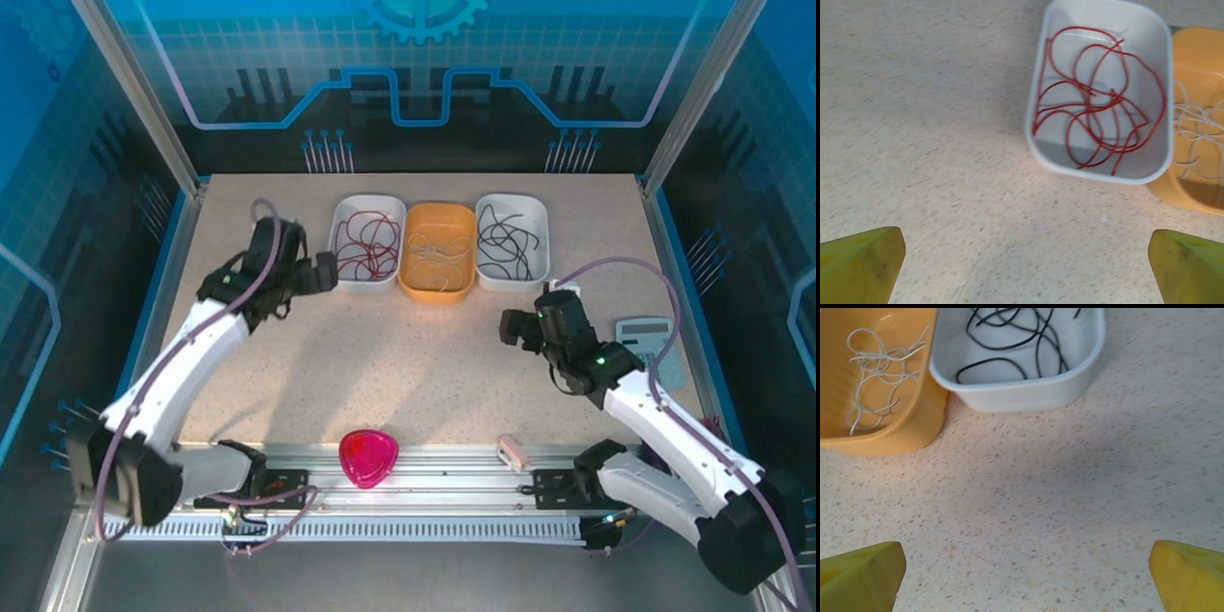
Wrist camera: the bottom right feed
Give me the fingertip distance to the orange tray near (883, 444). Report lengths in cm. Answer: 19.8 cm.
